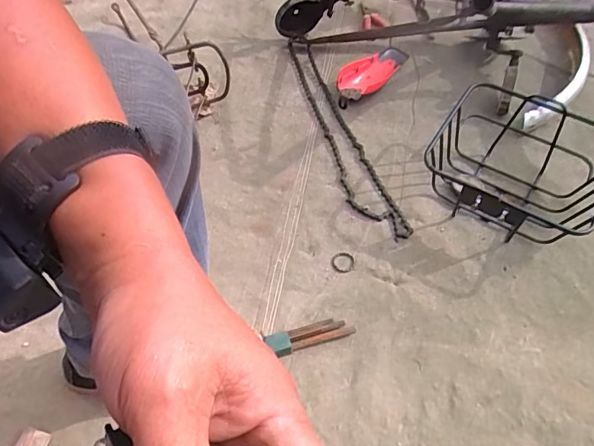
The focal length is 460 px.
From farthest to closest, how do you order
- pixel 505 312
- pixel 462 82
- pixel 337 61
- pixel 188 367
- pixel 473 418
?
pixel 337 61 → pixel 462 82 → pixel 505 312 → pixel 473 418 → pixel 188 367

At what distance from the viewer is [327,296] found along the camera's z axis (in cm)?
72.1

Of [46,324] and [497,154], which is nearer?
[46,324]

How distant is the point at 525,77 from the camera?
0.950m

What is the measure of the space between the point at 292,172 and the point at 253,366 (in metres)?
0.672

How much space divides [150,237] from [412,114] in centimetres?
77.9

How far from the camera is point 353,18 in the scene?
1.020 meters

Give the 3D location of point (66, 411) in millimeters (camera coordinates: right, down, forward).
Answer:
(-311, 254, 628)

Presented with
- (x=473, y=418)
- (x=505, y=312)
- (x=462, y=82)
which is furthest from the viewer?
(x=462, y=82)

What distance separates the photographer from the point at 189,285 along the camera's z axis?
19.9cm

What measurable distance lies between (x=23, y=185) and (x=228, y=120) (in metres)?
0.730

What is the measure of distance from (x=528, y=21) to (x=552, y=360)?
574 mm

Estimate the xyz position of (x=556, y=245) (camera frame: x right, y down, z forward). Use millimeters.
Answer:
(411, 36, 734)

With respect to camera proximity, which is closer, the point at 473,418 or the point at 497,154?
the point at 473,418

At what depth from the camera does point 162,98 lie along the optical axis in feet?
1.075

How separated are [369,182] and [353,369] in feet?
1.060

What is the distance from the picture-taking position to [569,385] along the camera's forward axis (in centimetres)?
63.9

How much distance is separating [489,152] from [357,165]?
23.6 centimetres

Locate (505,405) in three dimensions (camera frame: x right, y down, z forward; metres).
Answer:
(0.281, 0.246, 0.627)

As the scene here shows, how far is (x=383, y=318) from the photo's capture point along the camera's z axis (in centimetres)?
69.4

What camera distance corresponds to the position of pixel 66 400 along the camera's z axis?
0.634 meters

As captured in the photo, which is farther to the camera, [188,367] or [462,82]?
[462,82]

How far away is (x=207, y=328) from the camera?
0.607 ft
